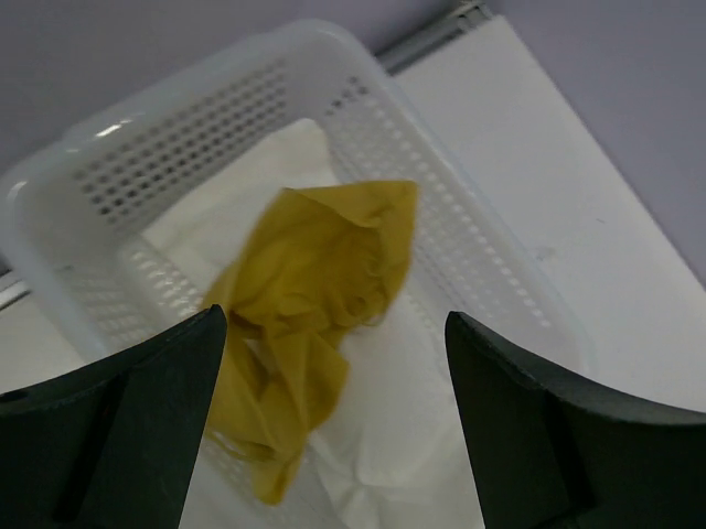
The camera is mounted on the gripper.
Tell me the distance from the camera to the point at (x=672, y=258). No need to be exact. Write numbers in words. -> fifty-three centimetres
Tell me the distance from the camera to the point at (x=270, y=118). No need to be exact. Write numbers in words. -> thirty-six centimetres
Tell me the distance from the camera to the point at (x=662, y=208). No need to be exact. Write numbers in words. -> fifty-two centimetres
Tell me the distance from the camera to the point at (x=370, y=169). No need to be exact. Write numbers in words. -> thirty-seven centimetres
